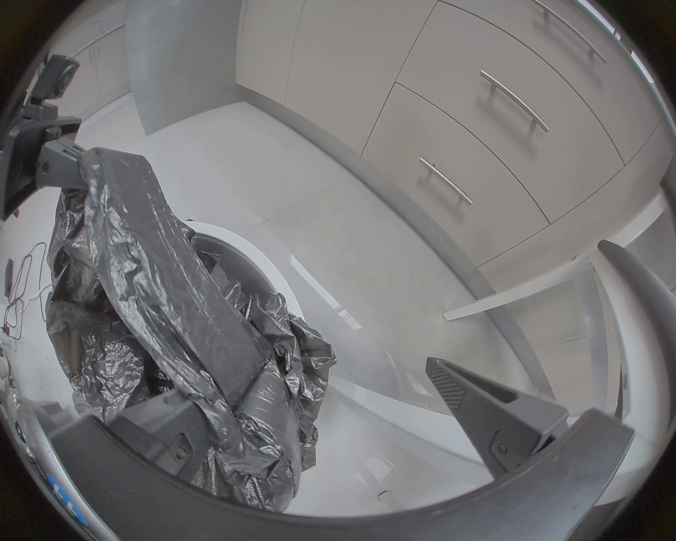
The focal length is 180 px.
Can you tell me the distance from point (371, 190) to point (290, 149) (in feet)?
1.079

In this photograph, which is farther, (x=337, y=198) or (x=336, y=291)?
(x=337, y=198)

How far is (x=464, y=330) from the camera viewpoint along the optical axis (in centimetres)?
47.5

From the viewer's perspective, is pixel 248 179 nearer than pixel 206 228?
No

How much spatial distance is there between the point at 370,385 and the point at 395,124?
59.6 cm

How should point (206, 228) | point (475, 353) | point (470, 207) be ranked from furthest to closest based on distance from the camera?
point (475, 353)
point (470, 207)
point (206, 228)

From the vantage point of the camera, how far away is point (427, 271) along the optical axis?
51.9 centimetres

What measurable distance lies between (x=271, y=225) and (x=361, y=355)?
14.70 inches

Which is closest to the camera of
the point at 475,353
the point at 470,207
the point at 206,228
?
the point at 206,228

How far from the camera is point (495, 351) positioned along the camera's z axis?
48.0 centimetres

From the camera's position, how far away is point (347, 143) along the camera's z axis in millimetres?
473

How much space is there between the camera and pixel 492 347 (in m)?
0.482

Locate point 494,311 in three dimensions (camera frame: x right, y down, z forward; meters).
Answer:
(0.543, 0.141, 0.506)

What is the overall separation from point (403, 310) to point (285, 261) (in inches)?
12.38

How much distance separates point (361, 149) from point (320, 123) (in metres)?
0.172

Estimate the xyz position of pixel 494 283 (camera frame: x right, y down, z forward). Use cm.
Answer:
(43.1, 3.3, 40.9)

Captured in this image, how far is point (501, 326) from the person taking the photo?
0.504 meters

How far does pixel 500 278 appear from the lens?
1.273 feet

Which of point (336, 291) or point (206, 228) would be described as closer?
point (206, 228)

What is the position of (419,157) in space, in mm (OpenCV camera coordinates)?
(192, -268, 369)

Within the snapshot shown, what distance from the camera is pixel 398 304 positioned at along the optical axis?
0.447 metres

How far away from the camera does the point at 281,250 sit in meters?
0.416

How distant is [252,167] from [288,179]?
0.415 feet
